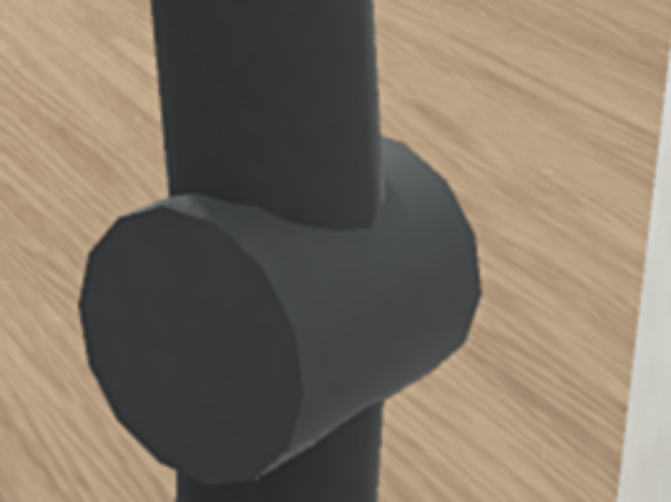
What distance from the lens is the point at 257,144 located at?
1.660ft

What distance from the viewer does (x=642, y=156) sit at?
4.148 feet

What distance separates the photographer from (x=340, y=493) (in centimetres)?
55.0

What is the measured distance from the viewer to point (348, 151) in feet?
1.69
